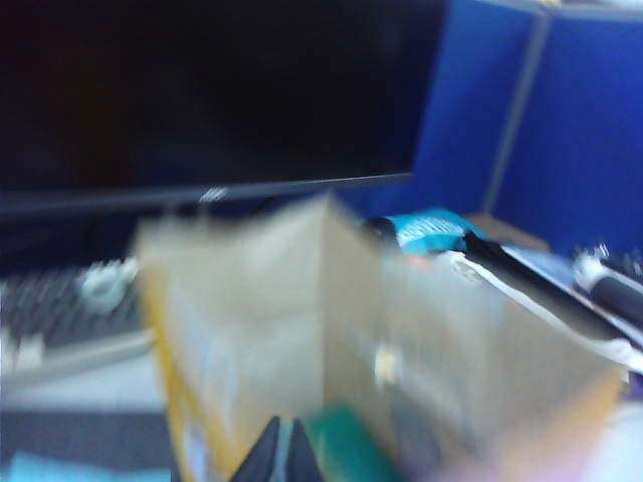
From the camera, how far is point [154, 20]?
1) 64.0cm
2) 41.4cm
2
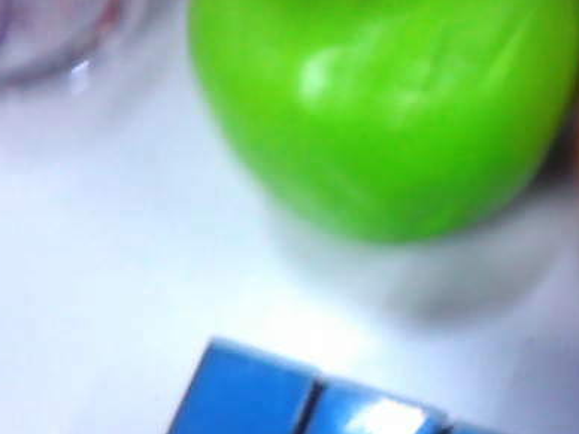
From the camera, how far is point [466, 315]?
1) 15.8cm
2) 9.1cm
1
